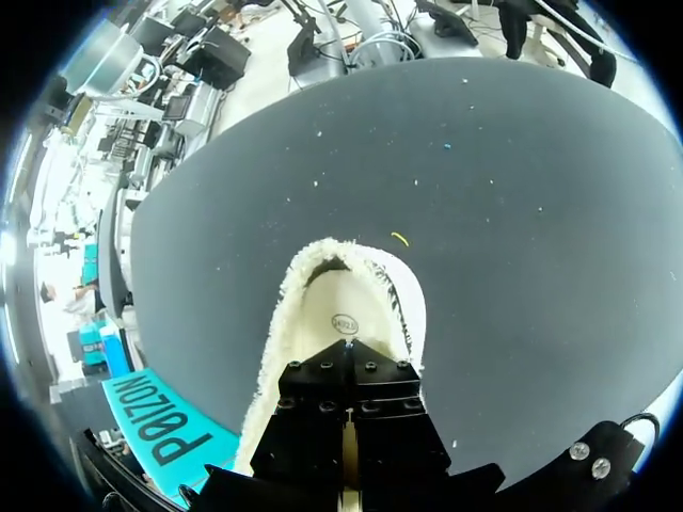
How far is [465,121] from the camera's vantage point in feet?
0.382

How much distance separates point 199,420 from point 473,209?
42.3 centimetres

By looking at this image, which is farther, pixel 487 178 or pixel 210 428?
pixel 210 428

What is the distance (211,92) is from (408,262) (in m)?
2.091

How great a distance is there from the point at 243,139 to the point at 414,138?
0.554 ft

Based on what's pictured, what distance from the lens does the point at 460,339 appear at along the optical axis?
123mm

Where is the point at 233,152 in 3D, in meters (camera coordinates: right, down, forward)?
(-0.120, -0.116, 0.196)

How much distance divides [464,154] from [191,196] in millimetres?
292

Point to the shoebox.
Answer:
(160,422)

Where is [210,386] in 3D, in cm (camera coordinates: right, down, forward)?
(-17.9, 16.3, 22.2)

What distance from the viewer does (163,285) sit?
0.261 m

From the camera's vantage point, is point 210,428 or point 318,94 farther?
point 210,428

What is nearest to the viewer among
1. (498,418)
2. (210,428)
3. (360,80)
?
(498,418)

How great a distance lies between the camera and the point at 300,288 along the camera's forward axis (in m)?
0.113

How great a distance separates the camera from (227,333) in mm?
198

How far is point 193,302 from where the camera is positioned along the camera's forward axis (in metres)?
0.222

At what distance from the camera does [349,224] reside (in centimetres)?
14.8

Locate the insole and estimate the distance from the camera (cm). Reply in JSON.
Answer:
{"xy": [344, 308], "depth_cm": 11.2}

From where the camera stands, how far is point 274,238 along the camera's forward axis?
0.172 meters
